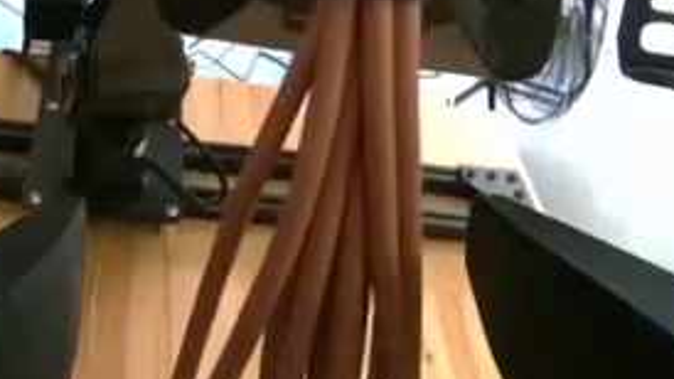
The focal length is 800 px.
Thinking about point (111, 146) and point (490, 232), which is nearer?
point (490, 232)

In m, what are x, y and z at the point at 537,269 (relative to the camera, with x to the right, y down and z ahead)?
(0.021, 0.008, 0.093)

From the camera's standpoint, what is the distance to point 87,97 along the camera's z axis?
0.537 m

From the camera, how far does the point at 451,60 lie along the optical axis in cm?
14.1

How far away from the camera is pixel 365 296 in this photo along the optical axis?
4.38 inches

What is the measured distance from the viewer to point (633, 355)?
79 mm

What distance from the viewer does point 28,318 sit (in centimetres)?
7.9

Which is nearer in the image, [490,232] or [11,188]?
[490,232]

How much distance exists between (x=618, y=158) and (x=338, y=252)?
8.039ft

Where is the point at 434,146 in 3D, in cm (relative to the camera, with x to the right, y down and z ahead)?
(9.1, -4.4, 79.8)

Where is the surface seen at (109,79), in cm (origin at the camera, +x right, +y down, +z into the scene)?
(-15.8, -7.5, 53.2)

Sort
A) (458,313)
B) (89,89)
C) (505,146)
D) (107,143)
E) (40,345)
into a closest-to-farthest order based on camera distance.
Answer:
1. (40,345)
2. (89,89)
3. (107,143)
4. (458,313)
5. (505,146)

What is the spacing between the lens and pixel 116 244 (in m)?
0.615

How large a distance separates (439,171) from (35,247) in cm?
69.5

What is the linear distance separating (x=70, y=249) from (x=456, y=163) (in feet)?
2.330

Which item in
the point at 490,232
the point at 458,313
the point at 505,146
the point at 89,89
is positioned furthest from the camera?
the point at 505,146

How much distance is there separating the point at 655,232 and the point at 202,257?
6.043 ft

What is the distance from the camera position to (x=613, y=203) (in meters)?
2.274

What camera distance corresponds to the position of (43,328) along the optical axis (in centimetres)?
8.4

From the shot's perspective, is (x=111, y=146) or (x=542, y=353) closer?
(x=542, y=353)

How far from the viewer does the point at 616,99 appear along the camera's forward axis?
264.3 centimetres

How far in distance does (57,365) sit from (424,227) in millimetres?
635

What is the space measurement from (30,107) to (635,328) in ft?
2.252
